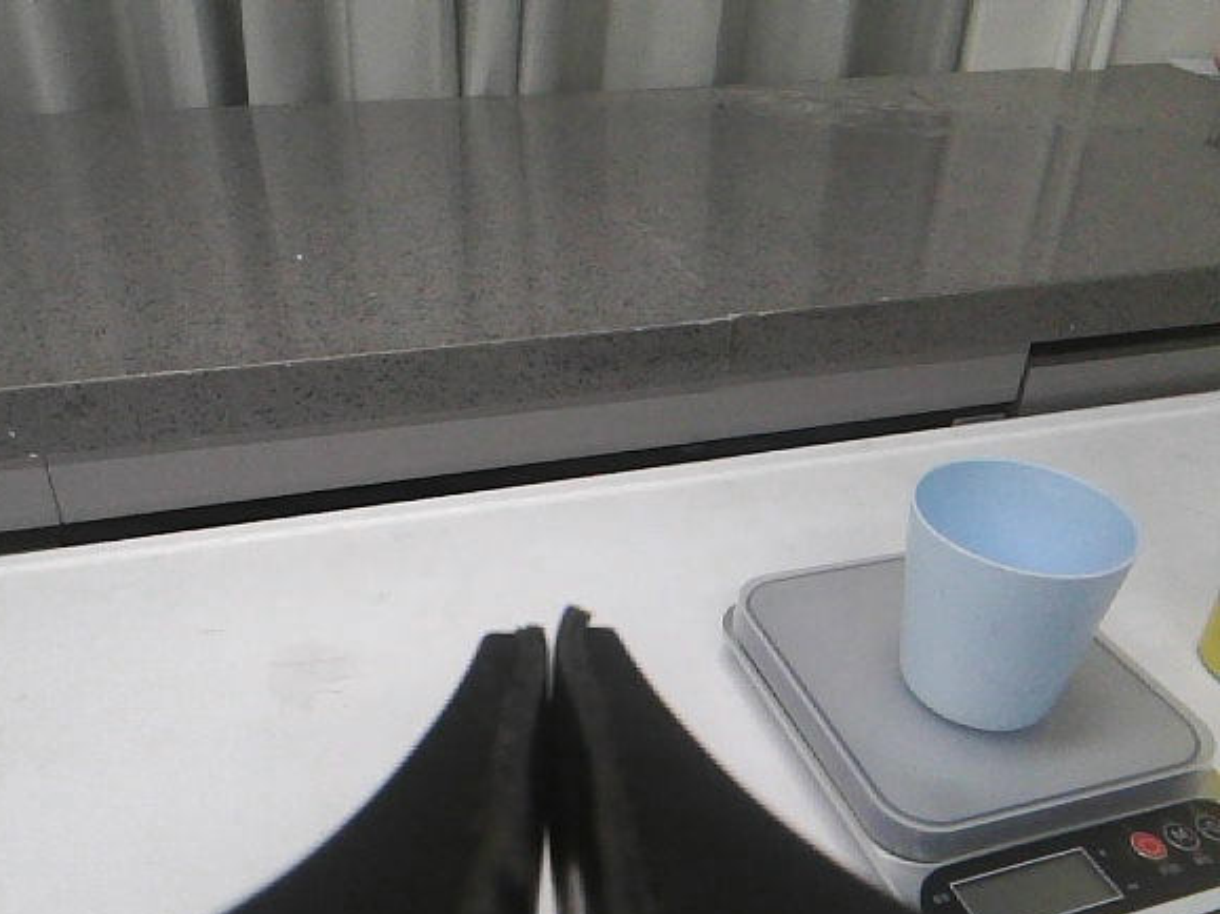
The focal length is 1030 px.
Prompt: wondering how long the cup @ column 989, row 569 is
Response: In real life, the cup @ column 989, row 569 is about 0.100 meters long.

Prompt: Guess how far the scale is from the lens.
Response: The distance between the lens and the scale is 0.370 meters.

